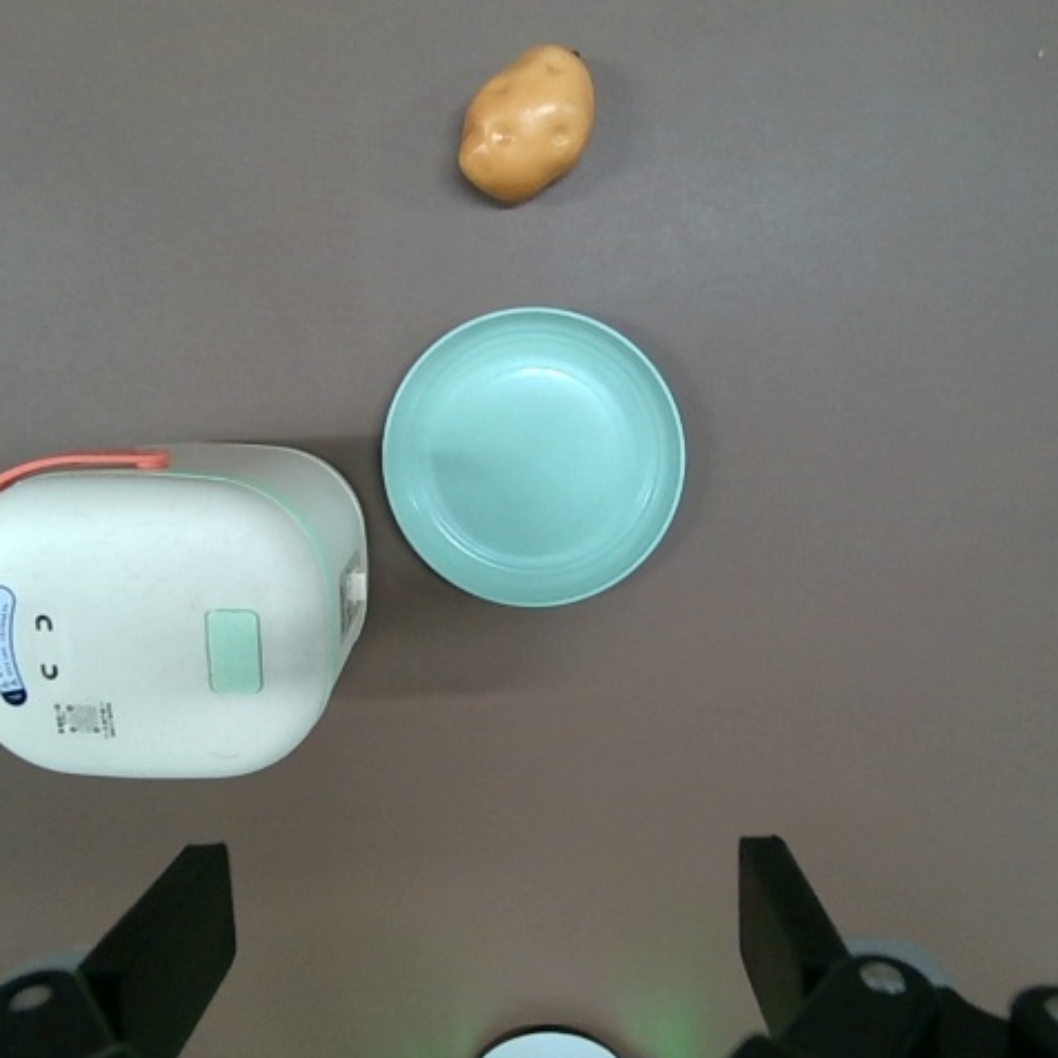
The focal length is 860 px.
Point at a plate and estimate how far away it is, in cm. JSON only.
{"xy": [534, 445], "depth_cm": 58.5}
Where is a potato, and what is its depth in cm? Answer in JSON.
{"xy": [530, 121], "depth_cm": 48.7}
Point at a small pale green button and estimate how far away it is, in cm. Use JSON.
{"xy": [234, 632], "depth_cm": 42.4}
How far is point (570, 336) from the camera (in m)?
0.559
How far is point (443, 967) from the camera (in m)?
0.695
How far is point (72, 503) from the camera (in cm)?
41.6
